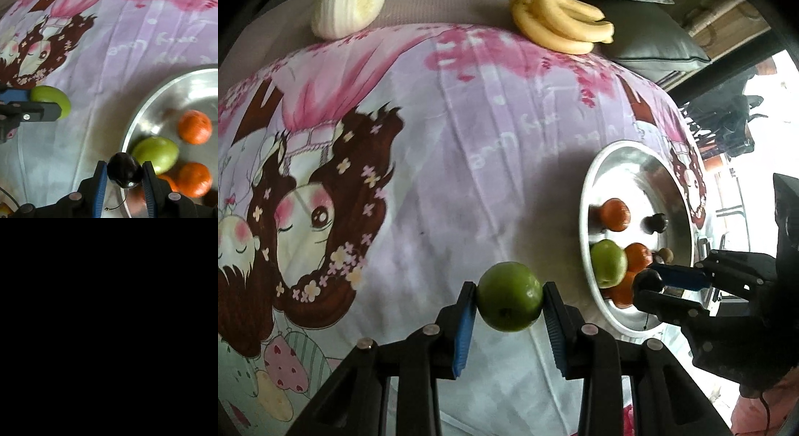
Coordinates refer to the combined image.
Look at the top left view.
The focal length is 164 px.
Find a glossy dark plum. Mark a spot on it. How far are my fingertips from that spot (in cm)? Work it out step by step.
Where the fingertips would meet: pixel (123, 166), depth ≈ 12.9 cm
Glossy dark plum: pixel (125, 170), depth ≈ 10.6 cm
Ahead = object depth - fingertip depth = 10.6 - 12.9 = -2.3 cm
Right of the fingertips ≈ 0.1 cm
Down from the fingertips ≈ -0.4 cm
Total distance = √(ahead² + right² + down²) = √((-2.3)² + 0.1² + (-0.4)²) = 2.3 cm
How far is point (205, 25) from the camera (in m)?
0.197
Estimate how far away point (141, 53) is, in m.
0.213
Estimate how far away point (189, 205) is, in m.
0.065
